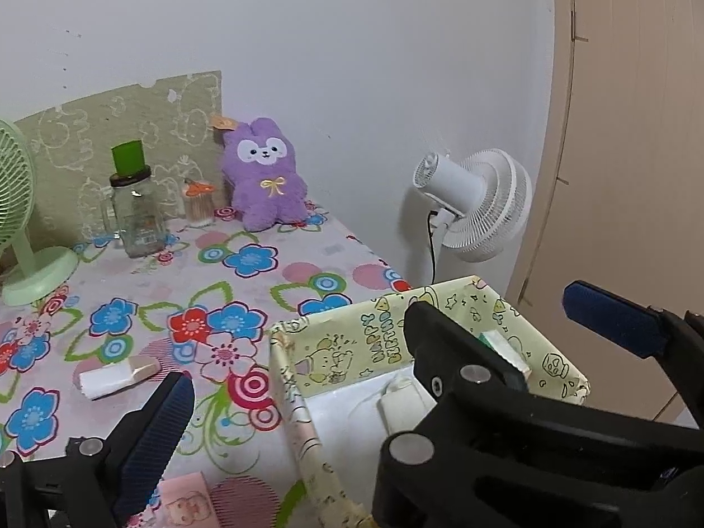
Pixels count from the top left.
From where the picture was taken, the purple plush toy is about 574 millimeters away.
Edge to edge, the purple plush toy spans 121 millimeters.
